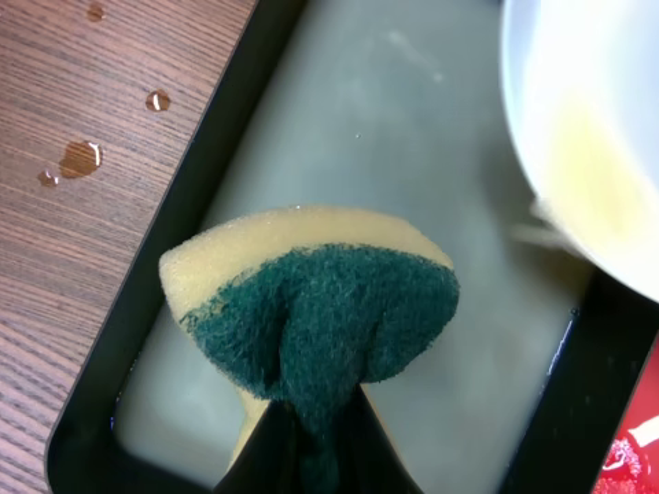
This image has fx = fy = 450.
Give the depth of the spot at pixel (135, 406) relative to the camera. Report lengths in m. Number only. -> 0.187
depth of the spot at pixel (190, 367)
Report lengths in m. Number only. -> 0.190
Length of the straight line joining the spot at pixel (66, 323) and the spot at pixel (190, 367)? Report lengths in m. Number only. -> 0.057
Estimate the distance that separates the spot at pixel (146, 406) and the spot at pixel (324, 443). Report lengths in m. Number only. -> 0.139
Looking at this photo, what's the depth of the spot at pixel (47, 261)? Report lengths in m. Number only. -> 0.189
